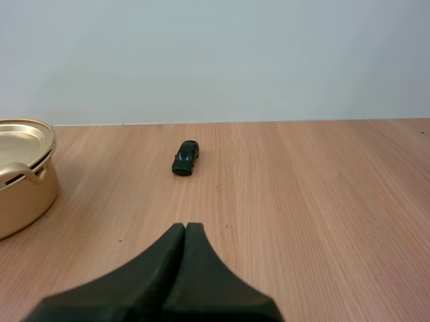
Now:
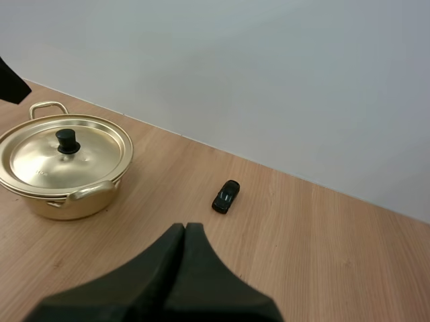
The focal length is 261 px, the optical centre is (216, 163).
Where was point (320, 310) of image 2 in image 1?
[328, 226]
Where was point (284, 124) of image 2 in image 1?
[221, 66]
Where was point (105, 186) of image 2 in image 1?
[14, 169]
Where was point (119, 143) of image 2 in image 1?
[36, 135]
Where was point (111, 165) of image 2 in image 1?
[29, 156]
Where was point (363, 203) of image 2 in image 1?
[333, 122]
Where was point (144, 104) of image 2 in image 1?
[69, 104]
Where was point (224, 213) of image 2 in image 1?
[189, 175]
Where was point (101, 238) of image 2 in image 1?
[43, 246]
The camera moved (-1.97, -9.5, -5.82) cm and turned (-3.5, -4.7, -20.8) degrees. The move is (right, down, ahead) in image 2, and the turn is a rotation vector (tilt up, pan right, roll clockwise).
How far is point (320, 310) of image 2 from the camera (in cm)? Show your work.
In image 1: (328, 226)
Lens distortion: small
With the camera's turn undone = (328, 226) rotated by (3.5, 4.7, 20.8) degrees = (324, 252)
Parallax in y = 252 - 310 = -58 px
Pixels from centre = 252 - 163 = 89 px
Depth = (focal length * move down - pixels from centre * move ahead) / parallax = (261 * (-9.5) - 89 * (-5.82)) / (-58) = (-2479.5 - (-517.98)) / (-58) = -1961.52 / (-58) = 33.8 cm
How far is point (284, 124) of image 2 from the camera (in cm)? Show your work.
In image 1: (221, 66)
Lens distortion: small
With the camera's turn undone = (221, 66) rotated by (3.5, 4.7, 20.8) degrees = (281, 59)
Parallax in y = 59 - 124 = -65 px
Pixels from centre = 59 - 163 = -104 px
Depth = (focal length * move down - pixels from centre * move ahead) / parallax = (261 * (-9.5) - (-104) * (-5.82)) / (-65) = (-2479.5 - 605.28) / (-65) = -3084.78 / (-65) = 47.5 cm
